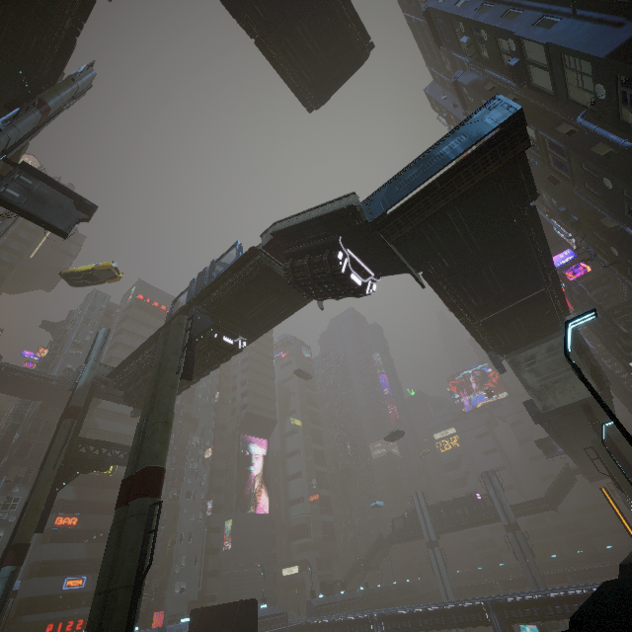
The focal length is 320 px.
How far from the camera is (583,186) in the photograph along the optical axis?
18.5 m

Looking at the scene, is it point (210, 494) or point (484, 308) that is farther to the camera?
point (210, 494)

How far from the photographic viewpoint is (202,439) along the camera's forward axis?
60.6m

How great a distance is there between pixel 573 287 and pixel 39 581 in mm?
62570

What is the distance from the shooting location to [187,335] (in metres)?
17.1

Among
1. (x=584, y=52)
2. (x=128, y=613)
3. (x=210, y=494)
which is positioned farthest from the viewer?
(x=210, y=494)

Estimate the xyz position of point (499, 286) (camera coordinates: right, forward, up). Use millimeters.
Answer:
(10217, 17625, 1625)

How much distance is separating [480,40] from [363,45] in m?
7.16

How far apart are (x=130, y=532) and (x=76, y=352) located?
4990 centimetres

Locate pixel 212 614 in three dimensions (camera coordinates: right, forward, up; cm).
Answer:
(-759, 2323, -2196)

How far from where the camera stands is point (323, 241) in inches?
607

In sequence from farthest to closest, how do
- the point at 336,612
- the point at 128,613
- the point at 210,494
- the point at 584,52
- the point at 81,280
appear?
the point at 210,494 → the point at 336,612 → the point at 81,280 → the point at 584,52 → the point at 128,613

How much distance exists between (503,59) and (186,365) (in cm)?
2495

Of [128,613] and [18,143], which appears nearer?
[128,613]

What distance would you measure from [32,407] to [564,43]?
6457cm

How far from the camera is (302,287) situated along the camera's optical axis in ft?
57.0

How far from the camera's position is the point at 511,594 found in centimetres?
3225

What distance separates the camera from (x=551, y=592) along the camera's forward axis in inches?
1134

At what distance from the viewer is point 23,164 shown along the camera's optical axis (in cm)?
1633

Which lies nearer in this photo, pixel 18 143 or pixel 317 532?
pixel 18 143

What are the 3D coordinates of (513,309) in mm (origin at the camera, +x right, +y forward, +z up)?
(12159, 19406, 394)

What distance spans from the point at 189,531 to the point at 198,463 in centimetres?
1041

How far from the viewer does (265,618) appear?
134ft
